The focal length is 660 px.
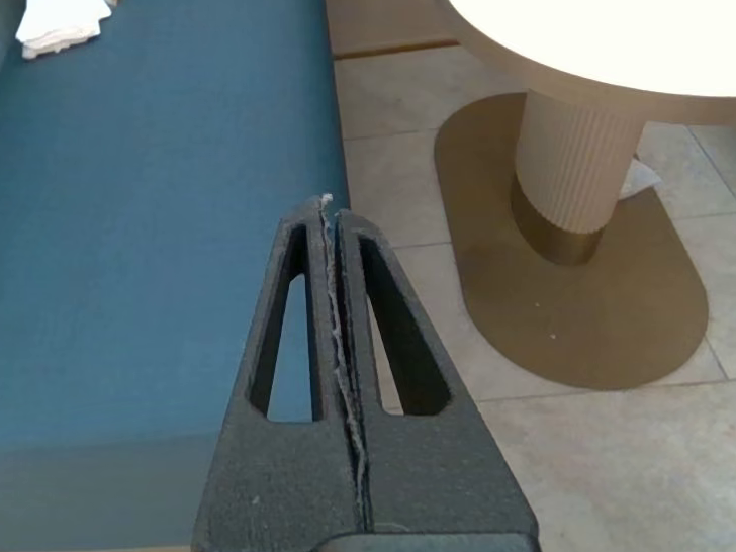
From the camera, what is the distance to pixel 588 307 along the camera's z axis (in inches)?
47.03

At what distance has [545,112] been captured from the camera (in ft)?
3.56

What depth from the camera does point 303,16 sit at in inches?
39.47

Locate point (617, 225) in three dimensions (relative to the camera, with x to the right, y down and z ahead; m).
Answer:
(0.453, -0.094, 1.303)

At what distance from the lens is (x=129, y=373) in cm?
61.0

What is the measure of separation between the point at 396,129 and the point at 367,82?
0.19m

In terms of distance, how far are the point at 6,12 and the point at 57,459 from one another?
80.2cm

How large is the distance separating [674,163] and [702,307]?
365 millimetres

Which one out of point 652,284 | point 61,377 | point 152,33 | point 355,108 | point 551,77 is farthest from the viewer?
point 355,108

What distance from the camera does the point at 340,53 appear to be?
5.546ft

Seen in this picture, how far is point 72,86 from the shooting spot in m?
0.92

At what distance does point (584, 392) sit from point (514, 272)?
0.817 feet

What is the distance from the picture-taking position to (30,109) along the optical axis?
89.0 cm

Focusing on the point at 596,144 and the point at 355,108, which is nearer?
the point at 596,144

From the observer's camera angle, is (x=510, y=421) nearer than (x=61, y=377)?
No

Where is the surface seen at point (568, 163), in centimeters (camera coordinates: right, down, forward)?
(31.2, -17.9, 109.8)

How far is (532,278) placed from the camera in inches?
48.50

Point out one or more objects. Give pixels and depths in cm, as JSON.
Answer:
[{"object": "table pedestal", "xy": [571, 171], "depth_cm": 110.5}]
